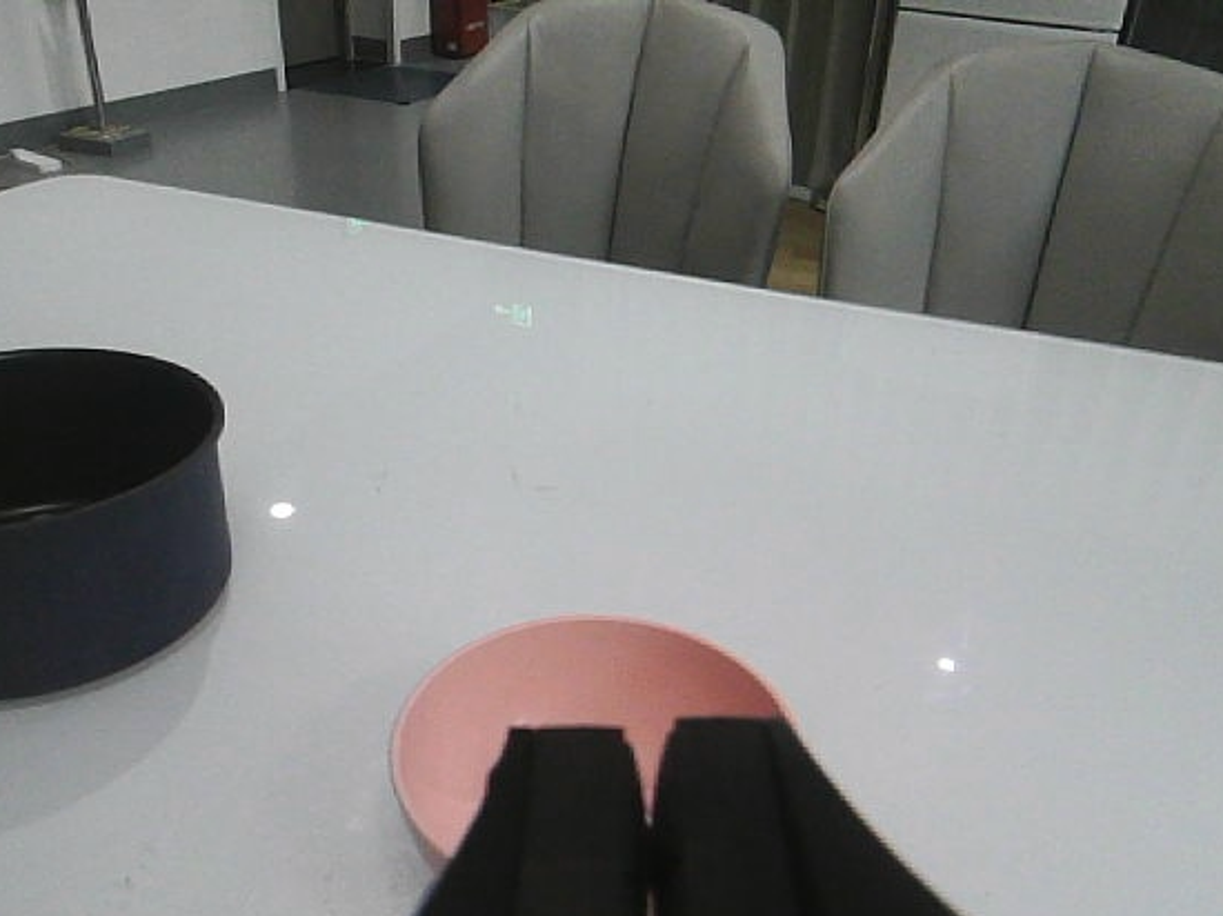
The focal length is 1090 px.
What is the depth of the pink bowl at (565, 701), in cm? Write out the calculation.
Actual span ≈ 13.6 cm
Edges: (392, 767), (751, 671)
Span in the image = √((751 - 392)² + (767 - 671)²) = 372 px
Distance from the camera = focal length · actual span / span in the image = 1090 · 13.6 / 372 = 39.8 cm
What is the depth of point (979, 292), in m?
1.26
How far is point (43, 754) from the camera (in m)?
0.42
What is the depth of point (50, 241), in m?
0.93
